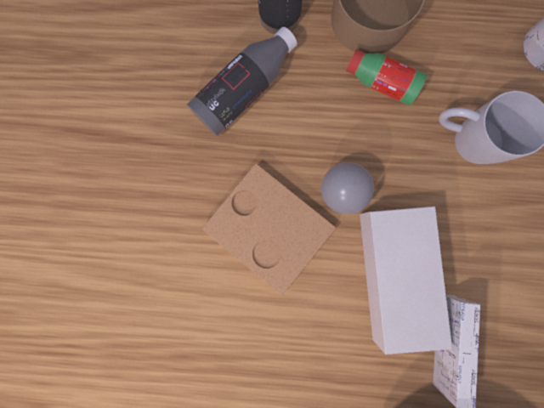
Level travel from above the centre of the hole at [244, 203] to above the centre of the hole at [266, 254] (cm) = 7
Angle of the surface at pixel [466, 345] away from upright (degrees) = 90
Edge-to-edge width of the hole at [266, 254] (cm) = 4
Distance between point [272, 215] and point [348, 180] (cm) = 11
